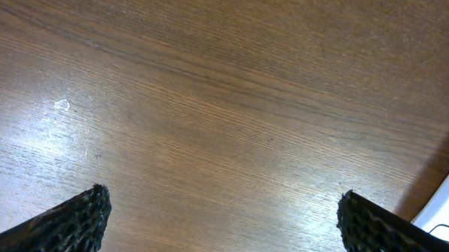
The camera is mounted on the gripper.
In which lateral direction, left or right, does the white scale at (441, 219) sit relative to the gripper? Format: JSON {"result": "right"}
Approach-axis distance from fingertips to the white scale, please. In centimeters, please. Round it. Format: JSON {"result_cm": 8}
